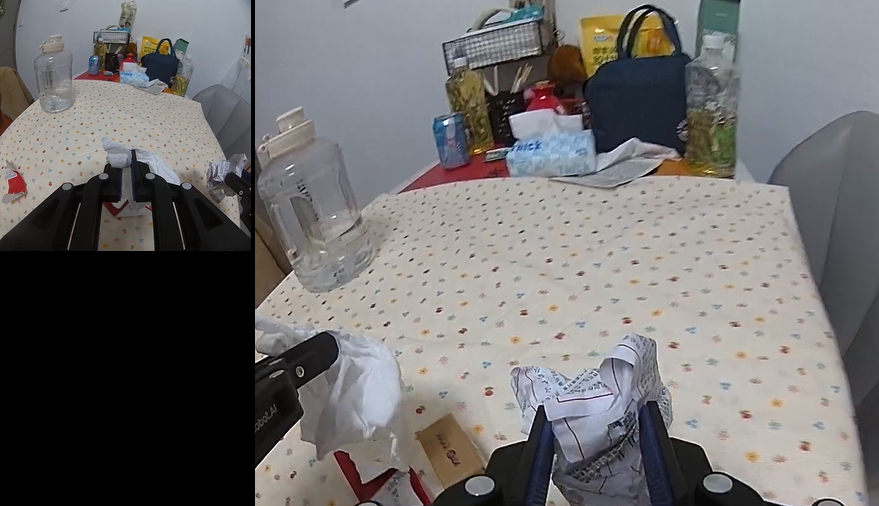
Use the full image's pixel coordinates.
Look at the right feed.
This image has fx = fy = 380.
Operator: Give me the depth of the small brown cardboard box at x=450, y=451. Give it in mm. Leave out the unit.
Robot: 185
Operator: Check whether the distance from the camera to the spot at x=620, y=69 exceeds 1000 mm.
Robot: No.
Operator: Depth reading at the crumpled printed paper ball at x=594, y=417 (mm)? Leave out the unit.
Robot: 111
Operator: Need depth of the spot at x=728, y=430 from the camera. Give it in mm. Leave out the unit.
Robot: 206
